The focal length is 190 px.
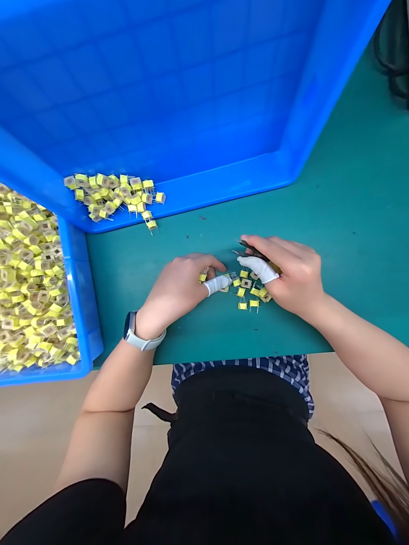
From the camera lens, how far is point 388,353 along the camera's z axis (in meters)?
0.257

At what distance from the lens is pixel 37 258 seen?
0.944 ft

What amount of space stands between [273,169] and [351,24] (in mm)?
163

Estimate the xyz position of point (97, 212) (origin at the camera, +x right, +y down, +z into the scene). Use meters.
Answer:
(-0.178, -0.100, 0.313)

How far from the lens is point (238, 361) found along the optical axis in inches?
16.07

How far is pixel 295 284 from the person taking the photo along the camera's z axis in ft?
0.717

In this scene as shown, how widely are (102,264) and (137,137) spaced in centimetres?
21.4

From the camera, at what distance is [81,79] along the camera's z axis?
0.179 meters

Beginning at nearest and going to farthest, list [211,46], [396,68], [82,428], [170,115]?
[211,46] → [170,115] → [82,428] → [396,68]

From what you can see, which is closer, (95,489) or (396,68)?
(95,489)

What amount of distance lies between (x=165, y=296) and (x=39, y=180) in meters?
0.222

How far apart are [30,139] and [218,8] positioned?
23.5 cm

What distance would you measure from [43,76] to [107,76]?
5.6cm

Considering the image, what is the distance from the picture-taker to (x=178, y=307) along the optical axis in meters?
0.253

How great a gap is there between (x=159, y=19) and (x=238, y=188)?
0.213 meters

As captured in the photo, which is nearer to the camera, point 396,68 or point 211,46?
point 211,46

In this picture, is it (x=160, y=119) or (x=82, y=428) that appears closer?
(x=160, y=119)

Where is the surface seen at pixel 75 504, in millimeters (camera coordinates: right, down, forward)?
(-157, 282, 228)

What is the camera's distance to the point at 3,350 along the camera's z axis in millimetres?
281

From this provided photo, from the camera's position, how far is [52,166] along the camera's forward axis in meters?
0.258

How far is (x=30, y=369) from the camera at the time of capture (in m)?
0.317

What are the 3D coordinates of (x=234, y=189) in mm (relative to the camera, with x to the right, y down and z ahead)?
(54, -149, 336)

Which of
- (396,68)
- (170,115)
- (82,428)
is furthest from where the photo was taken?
(396,68)
